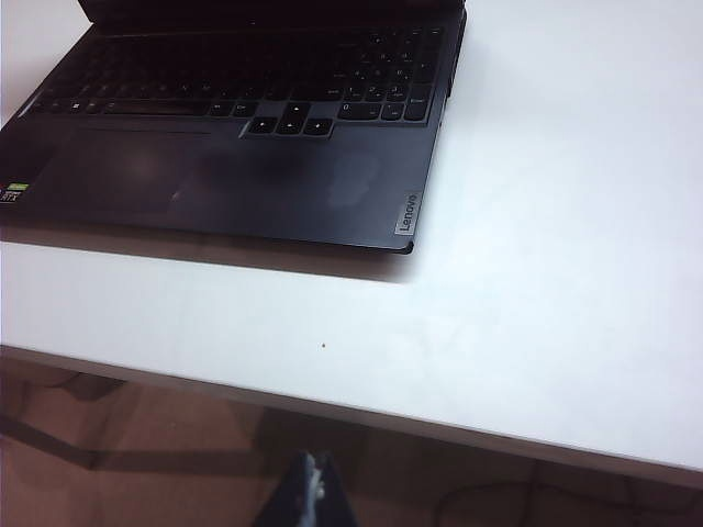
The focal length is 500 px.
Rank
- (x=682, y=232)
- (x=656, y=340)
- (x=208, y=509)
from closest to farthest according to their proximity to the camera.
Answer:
(x=656, y=340), (x=682, y=232), (x=208, y=509)

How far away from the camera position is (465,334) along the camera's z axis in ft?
0.85

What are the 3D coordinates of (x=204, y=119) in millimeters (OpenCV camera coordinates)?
(-113, -105, 369)

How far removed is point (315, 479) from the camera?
0.304 feet

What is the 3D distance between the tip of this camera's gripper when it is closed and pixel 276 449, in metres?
0.98

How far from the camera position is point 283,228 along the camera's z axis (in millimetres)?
292

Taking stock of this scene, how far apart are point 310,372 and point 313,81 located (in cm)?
22.2

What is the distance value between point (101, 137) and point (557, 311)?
340mm

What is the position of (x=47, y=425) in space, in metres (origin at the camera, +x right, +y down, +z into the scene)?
(-0.695, 0.367, 1.124)

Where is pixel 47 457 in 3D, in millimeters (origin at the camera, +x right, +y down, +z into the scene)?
(-669, 422, 1080)

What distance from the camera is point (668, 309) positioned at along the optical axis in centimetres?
24.7

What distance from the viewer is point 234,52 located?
415mm

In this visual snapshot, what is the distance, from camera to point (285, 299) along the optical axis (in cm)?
29.0

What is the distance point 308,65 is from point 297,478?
353mm

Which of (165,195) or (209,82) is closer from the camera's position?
(165,195)

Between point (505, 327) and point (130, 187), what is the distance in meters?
0.26

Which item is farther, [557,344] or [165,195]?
[165,195]

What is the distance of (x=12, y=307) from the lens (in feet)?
1.06

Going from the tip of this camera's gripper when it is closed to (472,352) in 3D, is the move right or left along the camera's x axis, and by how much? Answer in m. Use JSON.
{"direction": "right", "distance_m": 0.067}

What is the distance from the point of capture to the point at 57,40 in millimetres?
534

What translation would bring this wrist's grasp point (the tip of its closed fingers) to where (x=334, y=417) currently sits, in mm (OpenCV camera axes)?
(-3, 43, 162)

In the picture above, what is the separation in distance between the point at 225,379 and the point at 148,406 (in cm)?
96.1

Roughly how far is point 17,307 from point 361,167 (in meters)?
0.24

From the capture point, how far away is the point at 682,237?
268 mm

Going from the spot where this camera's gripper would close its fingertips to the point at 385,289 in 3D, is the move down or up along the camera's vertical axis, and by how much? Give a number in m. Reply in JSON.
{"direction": "up", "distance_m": 0.022}

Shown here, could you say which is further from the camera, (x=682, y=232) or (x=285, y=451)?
(x=285, y=451)

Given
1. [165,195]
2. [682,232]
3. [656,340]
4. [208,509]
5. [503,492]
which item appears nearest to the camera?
[656,340]
